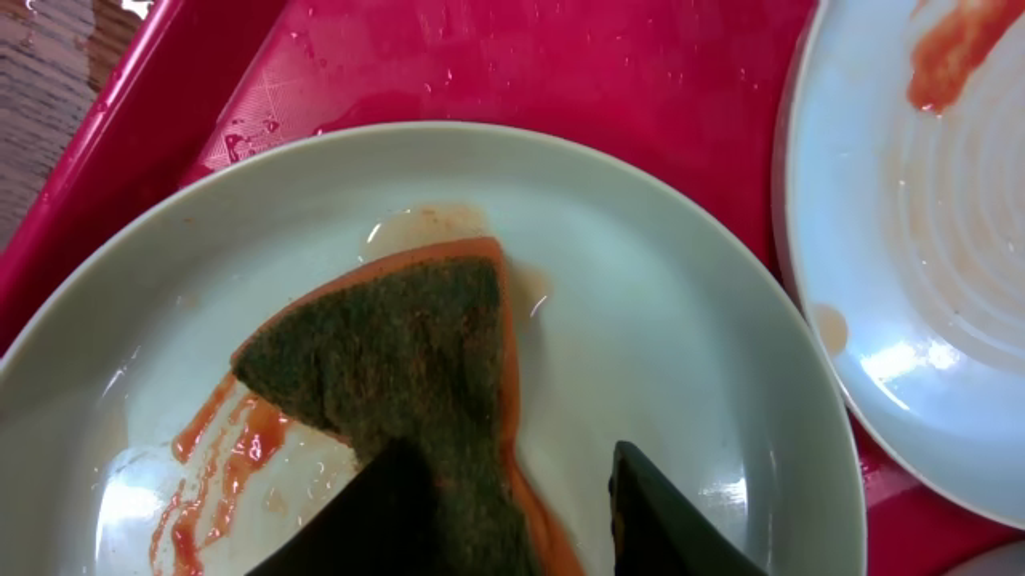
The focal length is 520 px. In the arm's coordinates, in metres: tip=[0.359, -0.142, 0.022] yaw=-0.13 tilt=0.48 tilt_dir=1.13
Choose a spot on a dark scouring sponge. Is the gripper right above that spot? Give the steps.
Dark scouring sponge: pixel (381, 359)
Where the gripper would land: (497, 448)
Offset right in the image: about -0.024 m
Offset up in the image: about 0.020 m
Image right, in the arm's axes = (cos(yaw), sin(yaw)) = (cos(-0.13), sin(-0.13)) = (0.992, -0.130)
Image up, in the arm's axes = (-sin(yaw), cos(yaw)) = (0.130, 0.992)
Move = offset right * image right + offset up * image up = -0.024 * (0.992, -0.130) + 0.020 * (0.130, 0.992) = (-0.021, 0.023) m
Goal = tip + move = (0.359, -0.142) + (-0.021, 0.023) = (0.338, -0.119) m
Distance to move = sqrt((-0.021)^2 + 0.023^2) = 0.031 m
Lined up (within 0.02 m)? 0.031 >= 0.02, so no
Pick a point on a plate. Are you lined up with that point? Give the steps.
Plate: pixel (675, 362)
Where the gripper would land: (497, 448)
Offset right in the image: about 0.045 m
Offset up in the image: about 0.017 m
Image right, in the arm's axes = (cos(yaw), sin(yaw)) = (cos(-0.13), sin(-0.13)) = (0.992, -0.130)
Image up, in the arm's axes = (-sin(yaw), cos(yaw)) = (0.130, 0.992)
Move = offset right * image right + offset up * image up = 0.045 * (0.992, -0.130) + 0.017 * (0.130, 0.992) = (0.047, 0.011) m
Goal = tip + move = (0.359, -0.142) + (0.047, 0.011) = (0.406, -0.131) m
Distance to move = sqrt(0.047^2 + 0.011^2) = 0.048 m
Lined up (within 0.02 m)? 0.048 >= 0.02, so no
